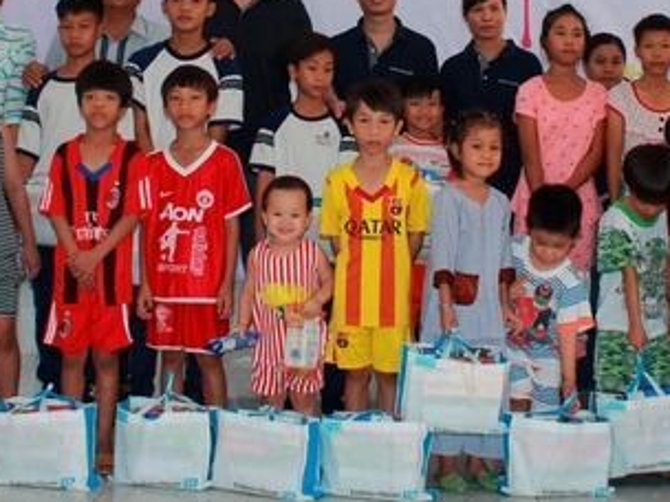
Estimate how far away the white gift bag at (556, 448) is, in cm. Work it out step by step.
Opposite edges: (507, 454), (611, 454)
True size ≈ 25.0 cm
Apparent size = 611 - 507 = 104 px
Focal length ≈ 1180 px
Distance = focal length × true size / apparent size = 1180 × 25.0 / 104 = 283.7 cm
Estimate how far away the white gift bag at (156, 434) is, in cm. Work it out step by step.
Opposite edges: (114, 440), (213, 440)
True size ≈ 24.0 cm
Apparent size = 213 - 114 = 99 px
Distance = focal length × true size / apparent size = 1180 × 24.0 / 99 = 286.1 cm
